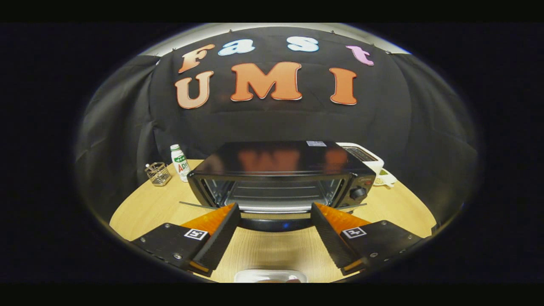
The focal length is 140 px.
the white appliance located at <365, 155> ↔ the toaster oven located at <280, 178> distance - 0.35 meters
pixel <280, 260> ↔ the bottle located at <179, 163> distance - 0.51 meters
pixel <267, 55> ↔ pixel <386, 138> distance - 0.92 meters
pixel <179, 81> ↔ pixel <218, 114> distance - 0.44 meters
pixel <329, 188> ↔ pixel <194, 163> distance - 0.71 meters
distance from camera to the white appliance located at <365, 155> - 0.40 meters
viewer distance to the bottle located at <179, 163> - 0.46 meters
